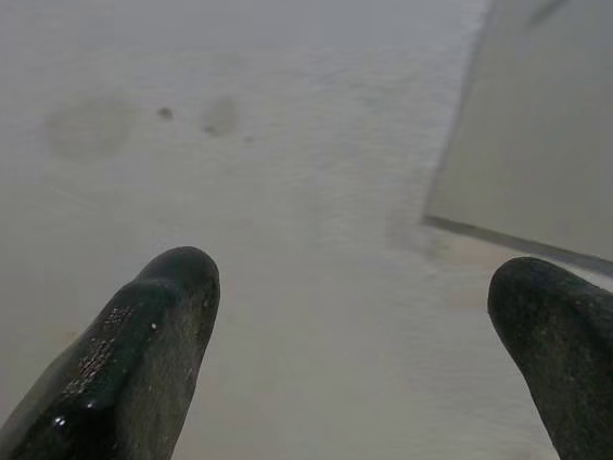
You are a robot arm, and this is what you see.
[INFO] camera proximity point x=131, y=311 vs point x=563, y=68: Point x=131, y=311.
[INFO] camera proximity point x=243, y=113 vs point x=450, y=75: Point x=450, y=75.
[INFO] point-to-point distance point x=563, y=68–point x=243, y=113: 0.188 meters.
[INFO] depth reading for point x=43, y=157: 0.336 meters.
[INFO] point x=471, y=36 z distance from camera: 0.240 meters.
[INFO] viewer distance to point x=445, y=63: 0.248 meters.
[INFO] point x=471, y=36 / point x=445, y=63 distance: 0.019 meters.
